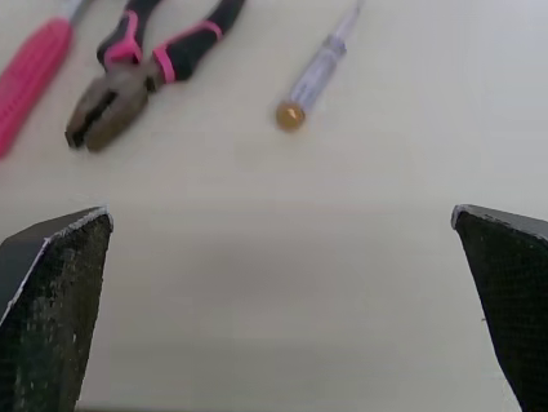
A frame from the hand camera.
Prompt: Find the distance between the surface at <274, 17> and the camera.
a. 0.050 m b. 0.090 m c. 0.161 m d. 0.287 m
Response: d

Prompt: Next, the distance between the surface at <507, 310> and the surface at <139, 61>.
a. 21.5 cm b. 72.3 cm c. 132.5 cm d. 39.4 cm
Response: a

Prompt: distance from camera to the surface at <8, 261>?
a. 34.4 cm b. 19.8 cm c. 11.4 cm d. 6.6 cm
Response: d

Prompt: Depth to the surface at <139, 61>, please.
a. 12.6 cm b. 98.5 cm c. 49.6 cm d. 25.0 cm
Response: d

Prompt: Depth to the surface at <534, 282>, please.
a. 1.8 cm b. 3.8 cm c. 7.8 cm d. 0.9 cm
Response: c

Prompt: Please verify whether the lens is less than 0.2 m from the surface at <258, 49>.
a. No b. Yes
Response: a

